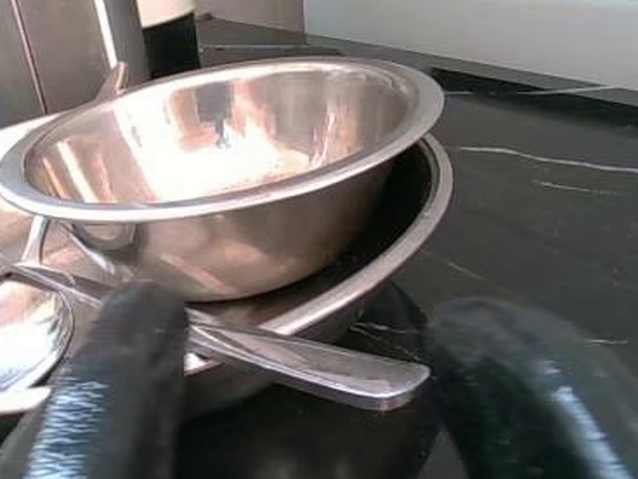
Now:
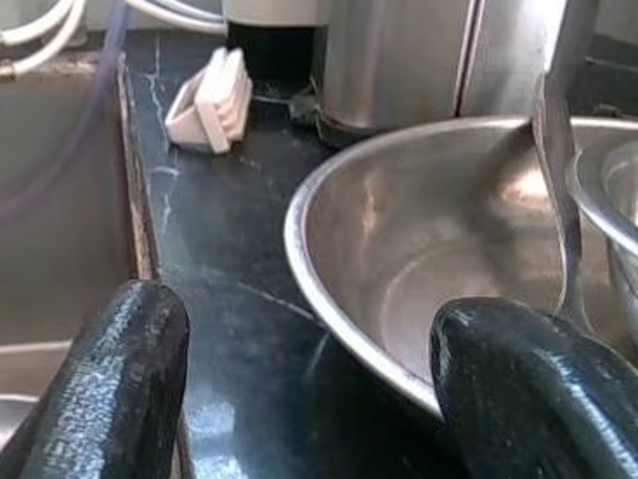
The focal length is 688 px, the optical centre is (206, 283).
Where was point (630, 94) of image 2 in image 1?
hidden
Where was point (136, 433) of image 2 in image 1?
on the gripper
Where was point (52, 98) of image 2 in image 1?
out of view
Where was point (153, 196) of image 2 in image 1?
out of view
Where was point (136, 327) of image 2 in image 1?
on the gripper
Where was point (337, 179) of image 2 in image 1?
out of view
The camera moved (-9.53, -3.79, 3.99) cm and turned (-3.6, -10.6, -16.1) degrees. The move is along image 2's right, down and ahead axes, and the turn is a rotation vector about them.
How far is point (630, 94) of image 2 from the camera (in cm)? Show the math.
In image 1: hidden, so can't triangulate
Depth by eye ≈ 37.0 cm
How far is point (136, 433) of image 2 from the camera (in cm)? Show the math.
In image 1: it moves with the camera, so can't triangulate
Depth by eye ≈ 6.5 cm
